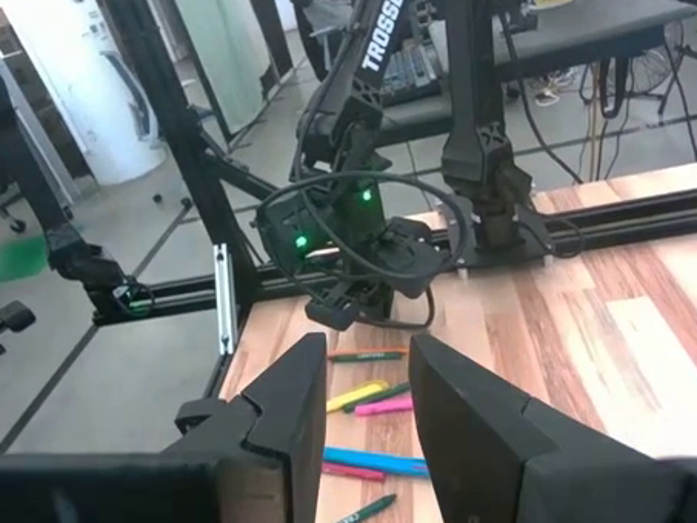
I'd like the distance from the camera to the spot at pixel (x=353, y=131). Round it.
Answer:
47cm.
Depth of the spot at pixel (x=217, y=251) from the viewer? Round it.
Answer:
70cm.
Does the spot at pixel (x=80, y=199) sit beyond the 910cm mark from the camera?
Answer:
No.
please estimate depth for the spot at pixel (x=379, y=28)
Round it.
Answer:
46cm.
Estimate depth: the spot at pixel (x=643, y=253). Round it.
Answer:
63cm.
